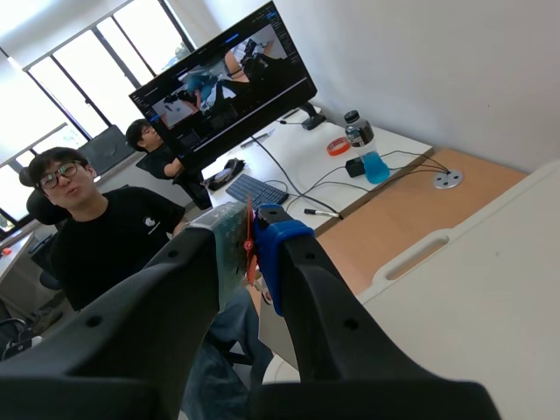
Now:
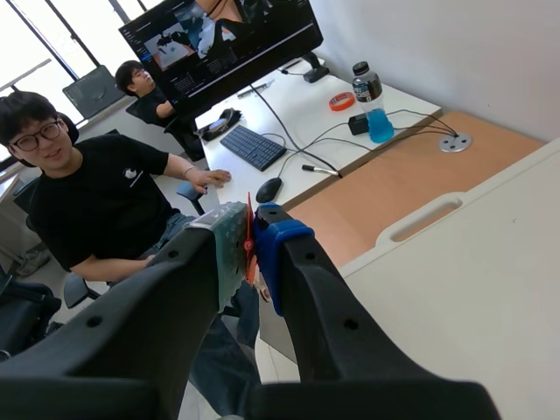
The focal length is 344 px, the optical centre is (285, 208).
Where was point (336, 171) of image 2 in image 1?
[337, 213]
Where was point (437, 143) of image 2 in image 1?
[431, 181]
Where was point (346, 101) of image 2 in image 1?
[342, 145]
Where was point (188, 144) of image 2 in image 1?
[196, 194]
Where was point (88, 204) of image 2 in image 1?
[101, 258]
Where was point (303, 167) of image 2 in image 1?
[305, 211]
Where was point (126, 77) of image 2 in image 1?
[136, 134]
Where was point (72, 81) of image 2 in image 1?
[85, 142]
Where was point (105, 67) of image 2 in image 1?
[116, 127]
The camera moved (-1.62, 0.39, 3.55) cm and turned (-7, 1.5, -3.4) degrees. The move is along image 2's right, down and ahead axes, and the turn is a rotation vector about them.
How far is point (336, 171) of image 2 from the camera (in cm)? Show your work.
Match in image 1: (337, 213)
Lens distortion: small
Without the rotation = (337, 213) rotated by (7, -1.5, 3.4) degrees = (329, 174)
Shift in x = 329 - 336 = -7 px, too small to triangulate
Estimated depth ≈ 95.0 cm
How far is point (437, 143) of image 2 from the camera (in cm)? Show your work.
Match in image 1: (431, 181)
Lens distortion: small
Without the rotation = (431, 181) rotated by (7, -1.5, 3.4) degrees = (425, 147)
Shift in x = 425 - 437 = -12 px
Pixels from centre = 425 - 285 = 140 px
Depth = (focal length * move right - pixels from centre * move ahead) / shift = (344 * (-1.62) - 140 * 3.55) / (-12) = (-557.28 - 497) / (-12) = -1054.28 / (-12) = 87.9 cm
